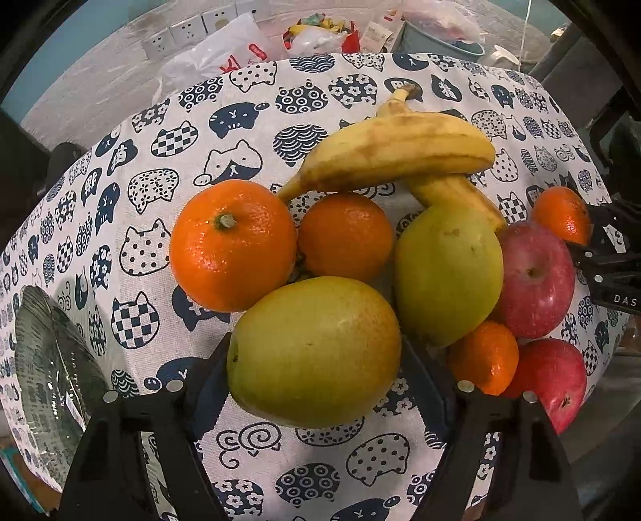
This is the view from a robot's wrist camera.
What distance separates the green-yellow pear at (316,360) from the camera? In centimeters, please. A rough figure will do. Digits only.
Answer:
8
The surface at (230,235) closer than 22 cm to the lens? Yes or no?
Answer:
Yes
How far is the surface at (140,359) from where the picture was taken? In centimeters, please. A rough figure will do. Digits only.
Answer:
11
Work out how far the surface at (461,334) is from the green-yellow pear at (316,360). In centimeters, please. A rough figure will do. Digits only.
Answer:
8
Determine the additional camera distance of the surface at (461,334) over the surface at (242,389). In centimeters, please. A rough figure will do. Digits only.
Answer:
2
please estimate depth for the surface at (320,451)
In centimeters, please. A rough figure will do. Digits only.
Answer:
12
